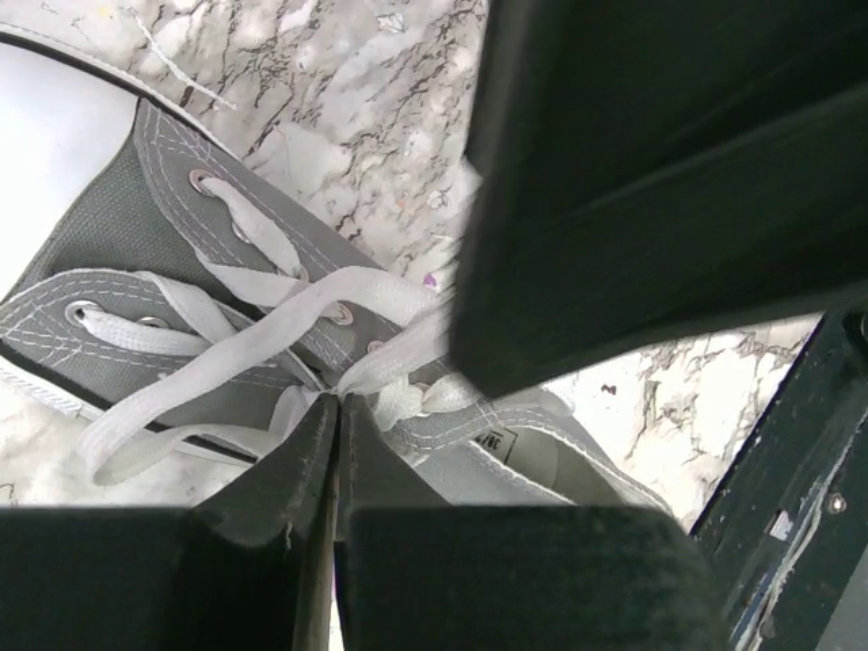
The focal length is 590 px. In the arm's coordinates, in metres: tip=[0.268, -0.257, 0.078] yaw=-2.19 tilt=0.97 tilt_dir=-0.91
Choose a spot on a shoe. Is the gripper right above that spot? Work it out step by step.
Shoe: pixel (79, 233)
Spot straight below the gripper: (277, 392)
Error right in the picture ~ -0.062 m
Error up in the picture ~ 0.042 m
Picture right, in the arm's axes = (cos(yaw), sin(yaw)) = (cos(-2.19), sin(-2.19)) = (-0.580, -0.814)
Picture up, in the arm's axes = (-sin(yaw), cos(yaw)) = (0.814, -0.580)
Move = error right * picture right + error up * picture up = -0.062 * (-0.580, -0.814) + 0.042 * (0.814, -0.580) = (0.070, 0.026) m
Goal = tip + move = (0.268, -0.257) + (0.070, 0.026) = (0.338, -0.231) m
Length of the move = sqrt(0.070**2 + 0.026**2) = 0.075 m
Lined up (within 0.02 m)? 0.075 >= 0.02, so no
